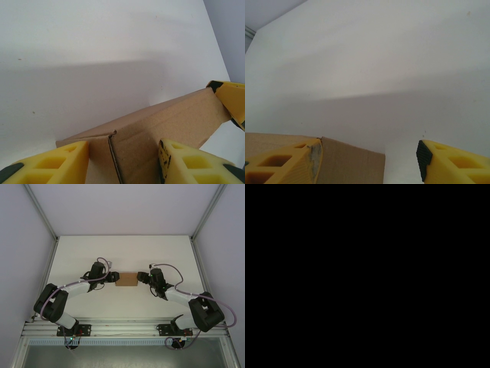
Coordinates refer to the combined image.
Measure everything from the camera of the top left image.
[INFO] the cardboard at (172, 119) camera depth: 113 millimetres
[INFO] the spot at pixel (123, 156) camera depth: 78 millimetres
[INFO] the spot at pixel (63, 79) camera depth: 168 millimetres
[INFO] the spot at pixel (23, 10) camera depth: 157 millimetres
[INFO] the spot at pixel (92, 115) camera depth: 179 millimetres
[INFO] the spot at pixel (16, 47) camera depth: 146 millimetres
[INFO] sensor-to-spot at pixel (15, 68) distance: 141 millimetres
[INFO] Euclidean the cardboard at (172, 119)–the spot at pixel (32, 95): 130 millimetres
